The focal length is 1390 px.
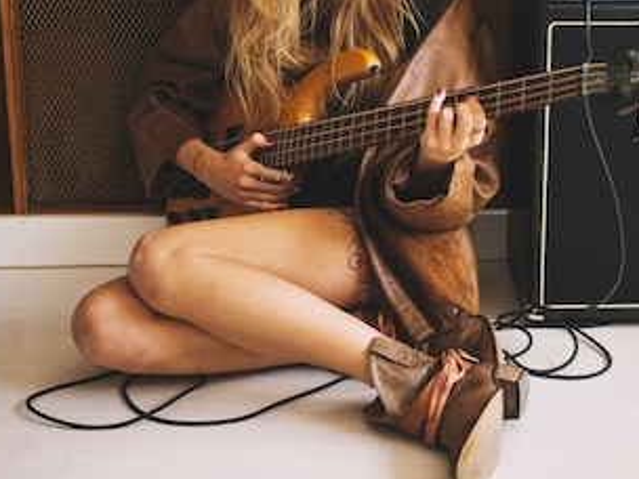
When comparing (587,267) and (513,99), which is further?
(587,267)

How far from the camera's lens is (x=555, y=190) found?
2.04 metres

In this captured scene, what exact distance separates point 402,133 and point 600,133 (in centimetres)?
35

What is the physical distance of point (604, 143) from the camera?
2.02m

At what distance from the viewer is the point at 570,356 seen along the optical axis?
6.64ft

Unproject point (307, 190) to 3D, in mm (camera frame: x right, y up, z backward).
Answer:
(-17, 73, -2040)

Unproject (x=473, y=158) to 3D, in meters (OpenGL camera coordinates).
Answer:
(0.22, 0.11, -1.93)

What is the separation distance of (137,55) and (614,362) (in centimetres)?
93

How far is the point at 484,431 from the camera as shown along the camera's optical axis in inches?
65.5

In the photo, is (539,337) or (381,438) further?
(539,337)

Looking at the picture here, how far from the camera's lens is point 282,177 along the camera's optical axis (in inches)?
78.0

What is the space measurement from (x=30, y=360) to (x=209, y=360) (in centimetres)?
30

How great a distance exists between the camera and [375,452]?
5.75ft

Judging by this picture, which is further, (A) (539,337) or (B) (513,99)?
(A) (539,337)

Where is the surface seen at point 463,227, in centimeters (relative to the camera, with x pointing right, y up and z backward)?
(20, 2, -195)

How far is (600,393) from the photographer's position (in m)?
1.90

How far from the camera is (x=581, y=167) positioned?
80.0 inches

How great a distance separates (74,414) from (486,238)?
2.81ft

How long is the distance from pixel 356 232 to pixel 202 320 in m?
0.25

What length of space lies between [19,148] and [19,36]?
0.19 metres

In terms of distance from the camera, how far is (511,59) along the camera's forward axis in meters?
2.26
